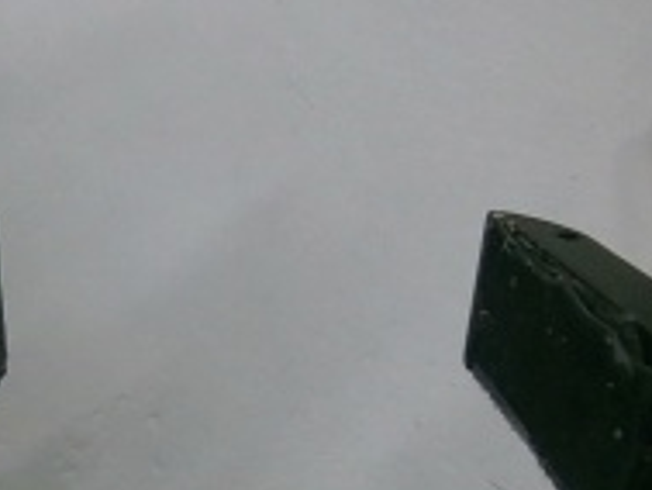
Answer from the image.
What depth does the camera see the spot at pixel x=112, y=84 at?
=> ~183 millimeters
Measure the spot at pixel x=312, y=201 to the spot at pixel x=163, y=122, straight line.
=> ~41 millimeters
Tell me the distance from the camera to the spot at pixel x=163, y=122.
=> ~182 millimeters
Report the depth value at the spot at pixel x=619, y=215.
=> ~210 millimeters
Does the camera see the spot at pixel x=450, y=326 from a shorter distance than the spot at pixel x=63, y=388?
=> No
